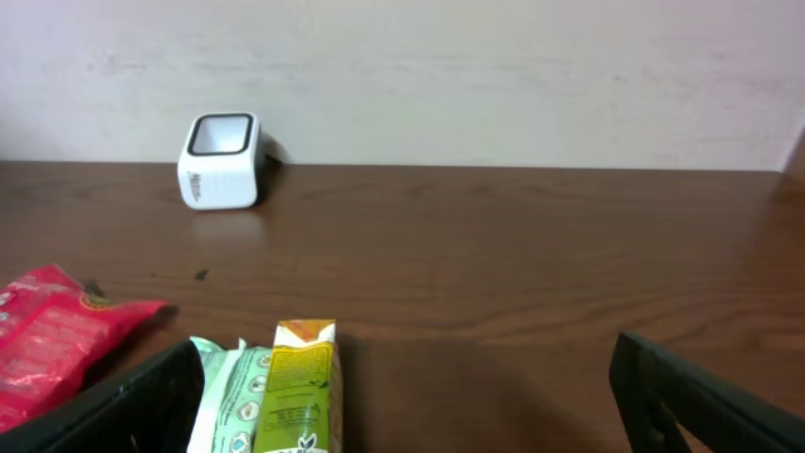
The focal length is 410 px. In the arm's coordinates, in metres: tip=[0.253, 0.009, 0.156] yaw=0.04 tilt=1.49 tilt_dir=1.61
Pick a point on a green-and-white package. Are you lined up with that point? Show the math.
Green-and-white package: pixel (235, 366)
Spot straight below the gripper: below the image
Gap right in the image ≈ -0.107 m
Gap up in the image ≈ 0.113 m
Image right, in the arm's axes = (cos(yaw), sin(yaw)) = (cos(0.04), sin(0.04)) = (0.999, 0.040)
Image up, in the arm's axes = (-sin(yaw), cos(yaw)) = (-0.040, 0.999)
Move = gap right · image right + gap up · image up = -0.107 · (0.999, 0.040) + 0.113 · (-0.040, 0.999) = (-0.111, 0.109) m
New position = tip + move = (0.253, 0.009) + (-0.111, 0.109) = (0.142, 0.118) m
Length of the move = √((-0.111)² + 0.109²) = 0.156 m
Lined up (within 0.02 m)? 0.156 ≥ 0.02, so no
